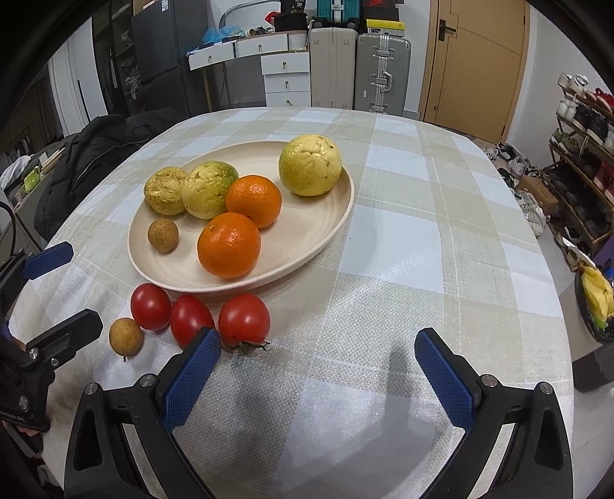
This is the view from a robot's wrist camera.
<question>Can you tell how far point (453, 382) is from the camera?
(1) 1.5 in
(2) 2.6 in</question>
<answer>2</answer>
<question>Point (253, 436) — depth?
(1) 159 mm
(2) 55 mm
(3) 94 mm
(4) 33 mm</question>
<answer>3</answer>
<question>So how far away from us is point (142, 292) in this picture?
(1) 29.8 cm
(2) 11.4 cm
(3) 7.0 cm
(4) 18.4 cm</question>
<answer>2</answer>
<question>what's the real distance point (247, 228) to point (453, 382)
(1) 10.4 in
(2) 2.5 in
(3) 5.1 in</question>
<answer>3</answer>
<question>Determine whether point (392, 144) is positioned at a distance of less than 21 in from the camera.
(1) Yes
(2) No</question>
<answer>1</answer>
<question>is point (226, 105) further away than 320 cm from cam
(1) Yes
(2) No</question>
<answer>2</answer>
